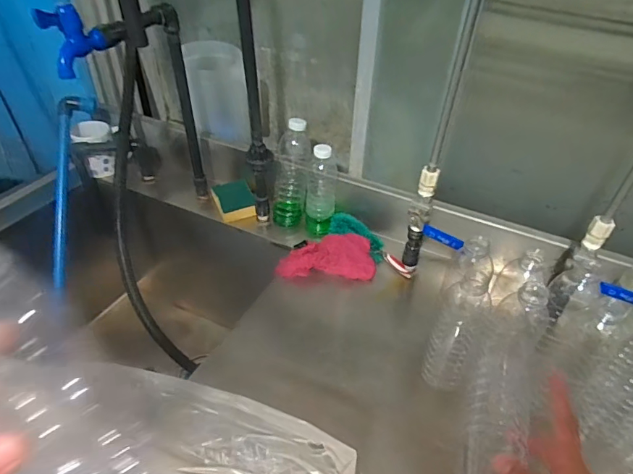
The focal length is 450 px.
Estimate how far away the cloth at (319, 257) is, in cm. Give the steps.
Edge pixels: (278, 262), (376, 266)
True size ~ 17.3 cm
Size in the image = sqrt((376 - 278)**2 + (266 - 262)**2) = 98 px
Distance from the camera = focal length * true size / size in the image = 450 * 17.3 / 98 = 79.4 cm
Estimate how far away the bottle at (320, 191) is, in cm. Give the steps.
Edge pixels: (323, 143), (318, 237)
True size ~ 17.6 cm
Size in the image = sqrt((323 - 318)**2 + (237 - 143)**2) = 94 px
Distance from the camera = focal length * true size / size in the image = 450 * 17.6 / 94 = 84.3 cm
